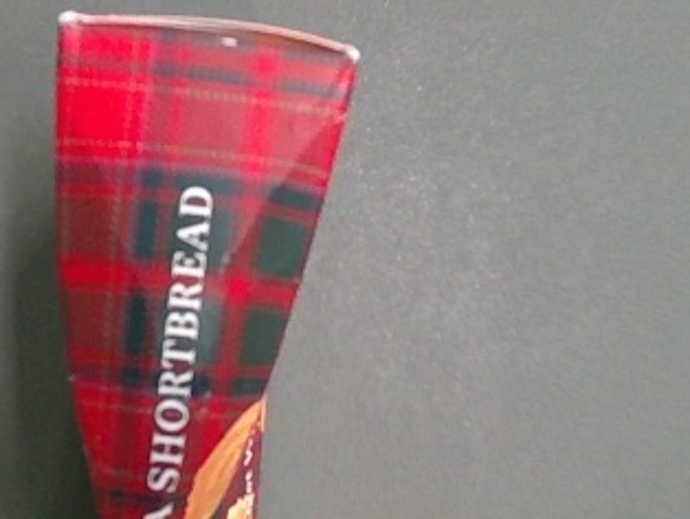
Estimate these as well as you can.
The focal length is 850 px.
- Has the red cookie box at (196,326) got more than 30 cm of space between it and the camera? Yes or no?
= No
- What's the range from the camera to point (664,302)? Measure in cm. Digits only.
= 26.0
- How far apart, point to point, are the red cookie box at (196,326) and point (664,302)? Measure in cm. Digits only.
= 17.8
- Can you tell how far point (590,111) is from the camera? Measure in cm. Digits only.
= 25.6
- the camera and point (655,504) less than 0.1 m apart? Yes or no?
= No
